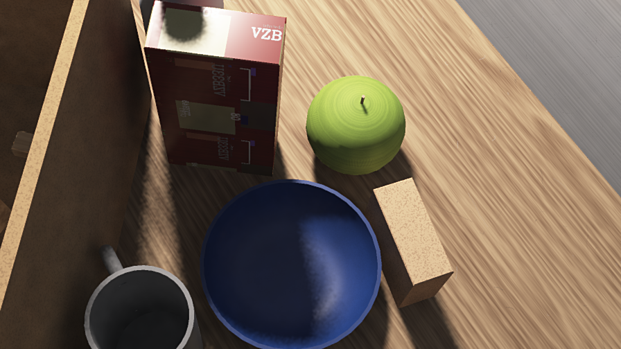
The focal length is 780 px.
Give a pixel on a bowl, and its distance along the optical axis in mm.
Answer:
(290, 265), 626 mm

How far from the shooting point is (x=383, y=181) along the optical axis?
66.6cm

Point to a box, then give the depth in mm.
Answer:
(407, 243), 573 mm

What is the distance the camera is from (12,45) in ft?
2.023

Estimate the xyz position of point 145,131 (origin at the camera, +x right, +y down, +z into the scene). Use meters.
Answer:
(-0.141, -0.037, 0.669)

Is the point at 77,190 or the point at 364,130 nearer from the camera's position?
the point at 77,190

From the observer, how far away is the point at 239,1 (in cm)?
73.1

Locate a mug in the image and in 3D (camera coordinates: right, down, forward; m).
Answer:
[140,309], at (-0.127, 0.101, 0.587)

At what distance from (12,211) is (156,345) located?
22.3 centimetres

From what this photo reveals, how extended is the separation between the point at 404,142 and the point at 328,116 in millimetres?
100

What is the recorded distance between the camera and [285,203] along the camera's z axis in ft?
2.081

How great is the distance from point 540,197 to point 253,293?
0.848 ft

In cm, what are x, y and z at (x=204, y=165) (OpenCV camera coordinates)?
(-8.9, -0.7, 65.4)

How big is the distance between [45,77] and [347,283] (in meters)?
0.305

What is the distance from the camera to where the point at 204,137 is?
605 millimetres

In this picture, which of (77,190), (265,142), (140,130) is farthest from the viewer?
(140,130)

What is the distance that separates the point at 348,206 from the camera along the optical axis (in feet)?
2.031

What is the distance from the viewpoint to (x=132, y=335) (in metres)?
0.594

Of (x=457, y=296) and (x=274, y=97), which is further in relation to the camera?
(x=457, y=296)

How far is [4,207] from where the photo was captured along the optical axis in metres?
0.560
